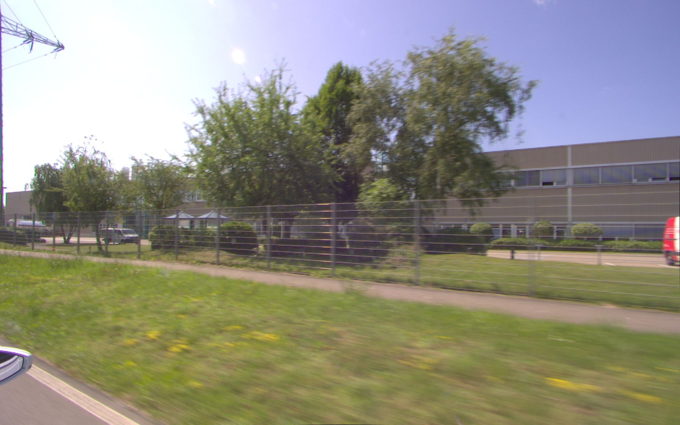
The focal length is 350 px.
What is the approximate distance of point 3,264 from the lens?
1178cm

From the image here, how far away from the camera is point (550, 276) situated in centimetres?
837

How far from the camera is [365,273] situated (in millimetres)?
10161

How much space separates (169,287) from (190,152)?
9963mm

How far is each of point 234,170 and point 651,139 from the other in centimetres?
3768

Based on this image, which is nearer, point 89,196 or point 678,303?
point 678,303

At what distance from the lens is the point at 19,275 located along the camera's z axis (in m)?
9.40

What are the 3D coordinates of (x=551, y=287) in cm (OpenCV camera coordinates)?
(463, 145, 762)

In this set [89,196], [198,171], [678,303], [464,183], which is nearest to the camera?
[678,303]

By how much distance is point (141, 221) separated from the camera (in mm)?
15290

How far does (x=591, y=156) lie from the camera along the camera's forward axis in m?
34.0

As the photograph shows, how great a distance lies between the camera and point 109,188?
2031 centimetres

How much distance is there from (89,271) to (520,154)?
38323 millimetres

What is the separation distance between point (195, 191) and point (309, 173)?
567cm

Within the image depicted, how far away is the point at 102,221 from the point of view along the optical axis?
16.7 m

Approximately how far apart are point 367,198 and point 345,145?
3.33m

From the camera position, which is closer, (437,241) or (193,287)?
(193,287)

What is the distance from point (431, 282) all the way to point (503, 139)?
7.81m

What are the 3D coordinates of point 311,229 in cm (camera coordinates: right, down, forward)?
(-110, 37, 1310)

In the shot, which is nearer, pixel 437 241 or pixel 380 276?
pixel 380 276

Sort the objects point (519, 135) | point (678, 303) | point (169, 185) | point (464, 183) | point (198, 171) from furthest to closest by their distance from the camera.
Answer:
point (169, 185) → point (198, 171) → point (519, 135) → point (464, 183) → point (678, 303)

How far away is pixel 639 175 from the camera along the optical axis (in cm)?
3228

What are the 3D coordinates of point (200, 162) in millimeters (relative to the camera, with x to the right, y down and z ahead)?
(-6545, -2543, 16257)
